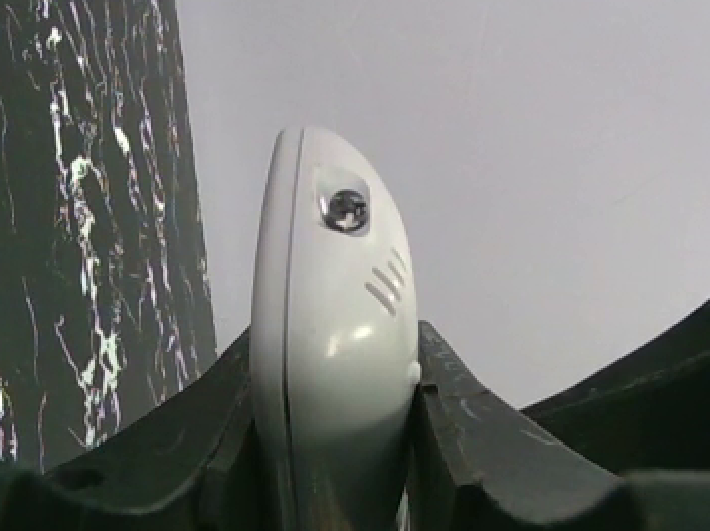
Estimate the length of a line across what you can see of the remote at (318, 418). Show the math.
Real span: about 2.0 cm
Opposite edges: (256, 418), (407, 418)
Span in the image = 407 - 256 = 151 px
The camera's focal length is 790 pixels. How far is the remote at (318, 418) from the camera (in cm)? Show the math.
Depth = focal length * real span / span in the image = 790 * 2.0 / 151 = 10.5 cm
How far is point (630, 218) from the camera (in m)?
0.758
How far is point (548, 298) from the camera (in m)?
0.767
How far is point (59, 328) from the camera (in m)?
0.423
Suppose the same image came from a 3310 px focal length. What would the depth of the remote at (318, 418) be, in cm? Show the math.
Depth = focal length * real span / span in the image = 3310 * 2.0 / 151 = 43.8 cm
